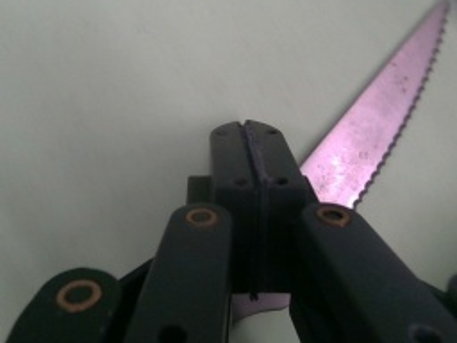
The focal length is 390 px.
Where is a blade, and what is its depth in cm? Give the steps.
Location: (340, 168)
Edge pixels: (366, 87), (406, 120)
Size in pixels = √((406 - 366)² + (120 - 87)²) = 52 px
Actual size ≈ 1.4 cm
Distance = focal length · actual size / size in pixels = 390 · 1.4 / 52 = 10.5 cm
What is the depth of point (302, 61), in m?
0.112
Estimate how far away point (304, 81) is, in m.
0.111
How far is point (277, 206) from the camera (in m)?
0.071
